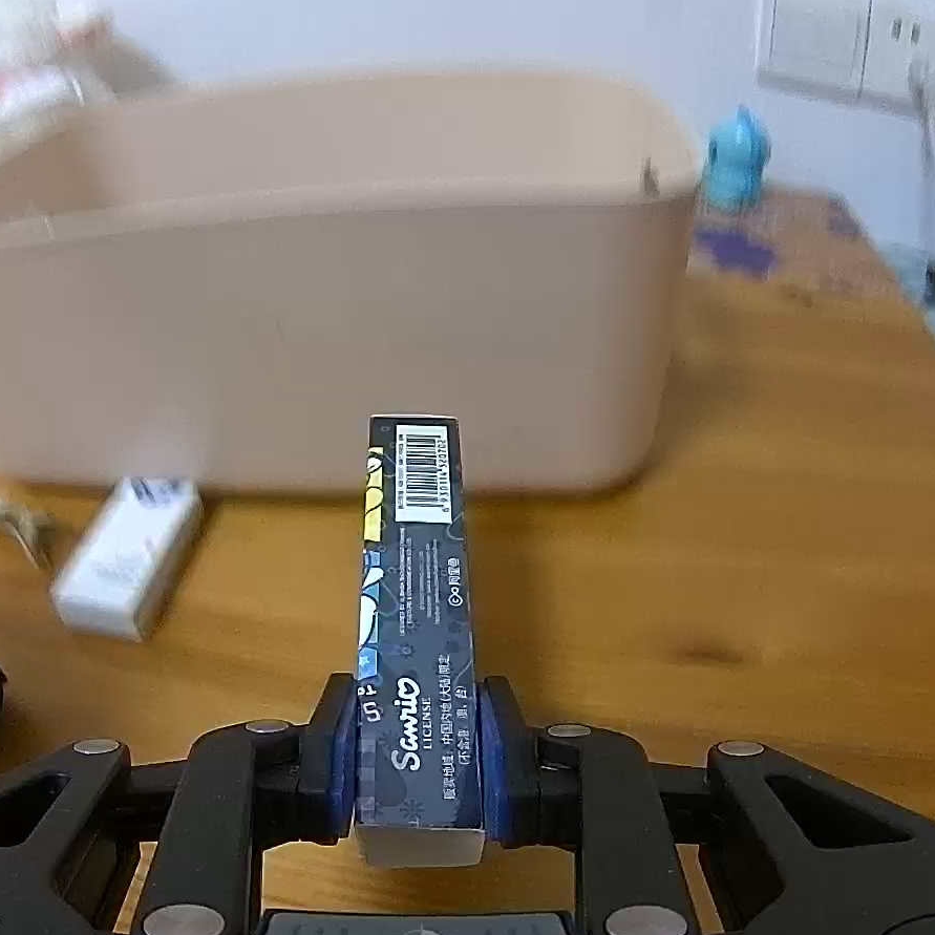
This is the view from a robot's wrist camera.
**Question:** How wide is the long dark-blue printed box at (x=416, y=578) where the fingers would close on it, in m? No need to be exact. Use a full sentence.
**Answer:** The true width of the long dark-blue printed box at (x=416, y=578) is 0.02 meters.

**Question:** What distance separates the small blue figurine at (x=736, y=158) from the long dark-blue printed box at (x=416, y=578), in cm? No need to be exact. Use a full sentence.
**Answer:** The estimated distance from the long dark-blue printed box at (x=416, y=578) to the small blue figurine at (x=736, y=158) is 48 centimeters.

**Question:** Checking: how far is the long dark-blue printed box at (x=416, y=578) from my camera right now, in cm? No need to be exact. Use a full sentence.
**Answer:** The range from the camera to the long dark-blue printed box at (x=416, y=578) is 15 centimeters.

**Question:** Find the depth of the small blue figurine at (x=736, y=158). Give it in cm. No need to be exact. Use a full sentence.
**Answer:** The estimated depth of the small blue figurine at (x=736, y=158) from the camera is 48 centimeters.

